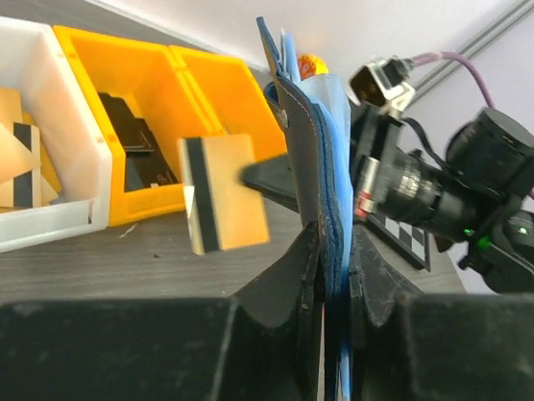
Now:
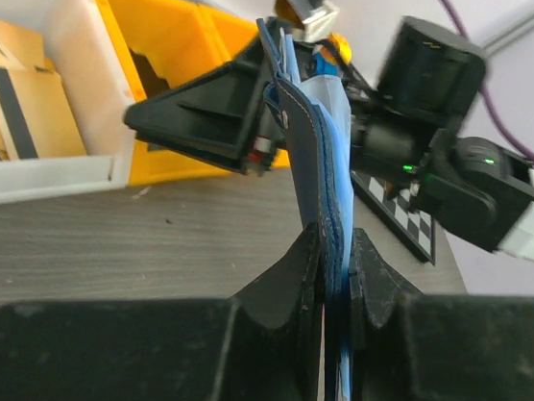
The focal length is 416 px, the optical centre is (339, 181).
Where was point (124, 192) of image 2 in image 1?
[108, 233]
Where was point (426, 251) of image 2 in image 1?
[421, 258]
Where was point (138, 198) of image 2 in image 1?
[124, 236]
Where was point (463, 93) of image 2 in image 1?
moved
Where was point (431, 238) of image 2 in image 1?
[425, 245]
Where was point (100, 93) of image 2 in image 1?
[75, 141]
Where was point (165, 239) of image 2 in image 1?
[153, 274]
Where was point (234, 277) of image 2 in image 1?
hidden
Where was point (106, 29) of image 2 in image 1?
[76, 80]
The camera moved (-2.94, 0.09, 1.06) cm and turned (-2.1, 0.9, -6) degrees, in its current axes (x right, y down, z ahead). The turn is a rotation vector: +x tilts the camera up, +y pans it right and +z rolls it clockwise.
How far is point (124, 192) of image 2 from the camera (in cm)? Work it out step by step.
In image 1: (108, 233)
Lens distortion: small
Corrected for the turn = (108, 233) rotated by (2.1, -0.9, 6) degrees = (97, 193)
Disparity in x = 97 - 124 = -27 px
Pixels from centre = 97 - 339 = -242 px
Depth = (focal length * move right - pixels from centre * move ahead) / disparity = (416 * (-2.94) - (-242) * 1.06) / (-27) = (-1223.04 - (-256.52)) / (-27) = -966.52 / (-27) = 35.8 cm
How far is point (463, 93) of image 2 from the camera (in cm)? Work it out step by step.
In image 1: it moved, so can't triangulate
Estimated depth: about 27.5 cm
